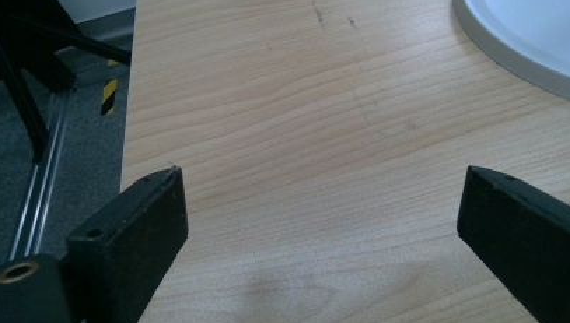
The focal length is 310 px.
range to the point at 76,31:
1.106 m
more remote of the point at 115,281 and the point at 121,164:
the point at 121,164
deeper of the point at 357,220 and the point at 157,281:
the point at 357,220
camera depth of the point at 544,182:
0.141 m
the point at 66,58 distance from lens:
1.260 m
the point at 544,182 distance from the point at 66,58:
1.580 m
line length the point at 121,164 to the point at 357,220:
0.954 m
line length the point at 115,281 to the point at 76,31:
1.362 m
